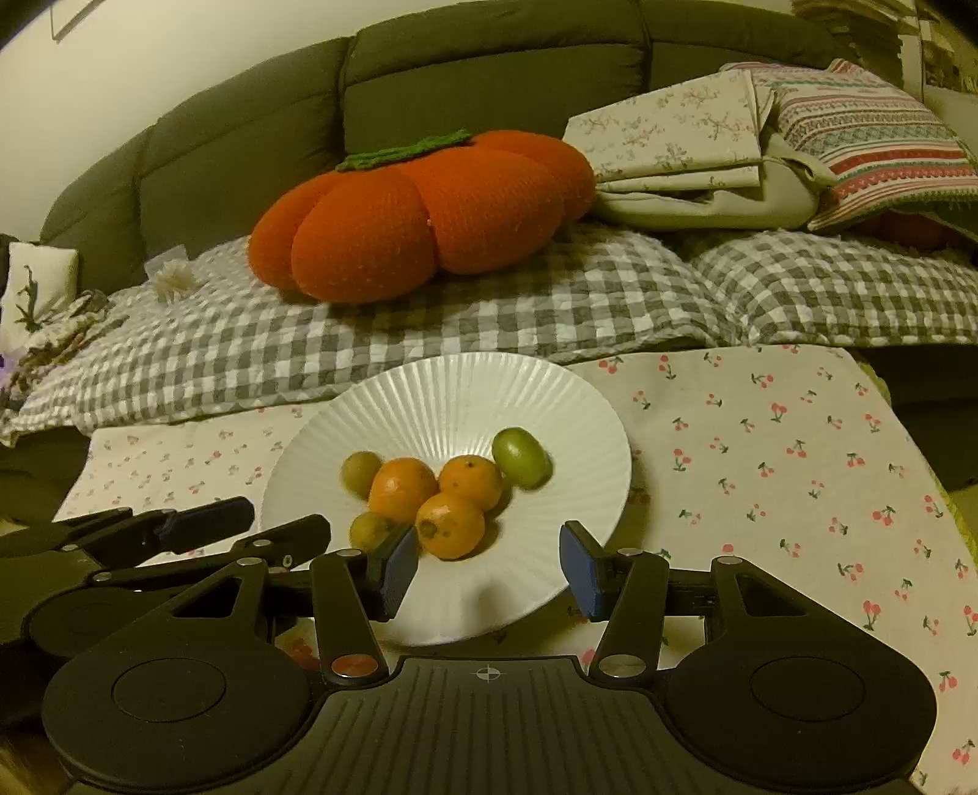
<question>At what distance from the camera does the large orange pumpkin cushion appear? [inches] A rough figure will do.</question>
<answer>Approximately 13 inches</answer>
<question>Compare the depth of the cherry-print cloth and the white ribbed plate. Which is farther?</question>
<answer>The white ribbed plate</answer>
<question>Determine whether the green fruit is wider than 0.6 inches. Write 1 for yes and 0 for no.</question>
<answer>1</answer>
<question>Depth of the green fruit from the viewer? [inches] A rough figure will do.</question>
<answer>Approximately 10 inches</answer>
